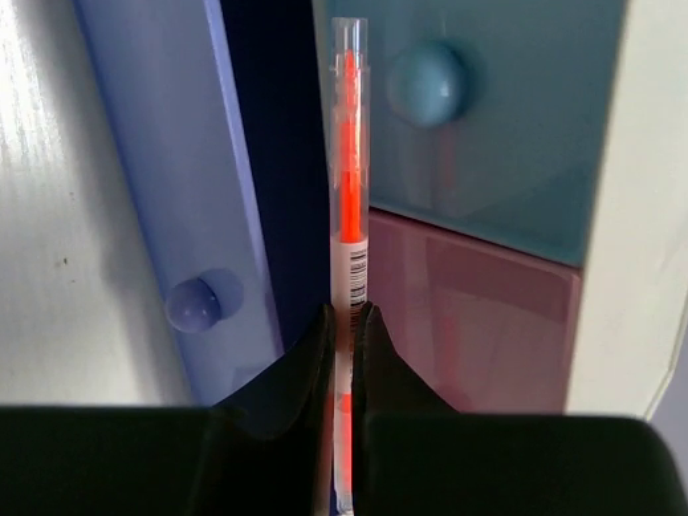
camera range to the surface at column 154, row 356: 0.22 m
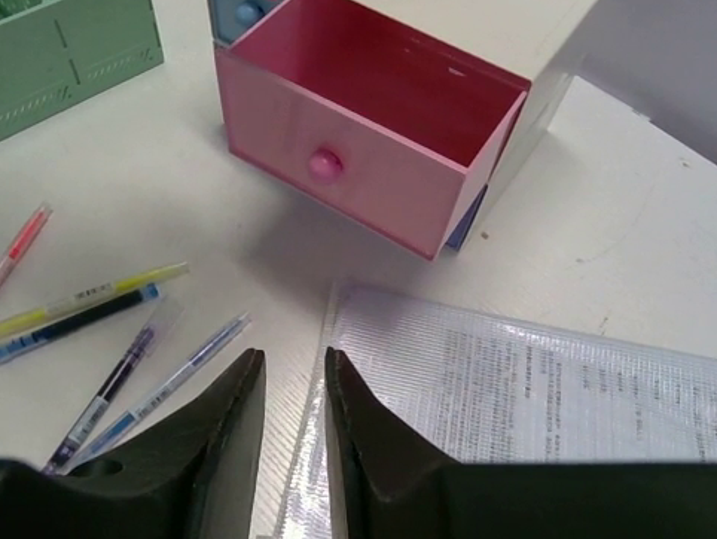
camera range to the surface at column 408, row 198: 0.31 m
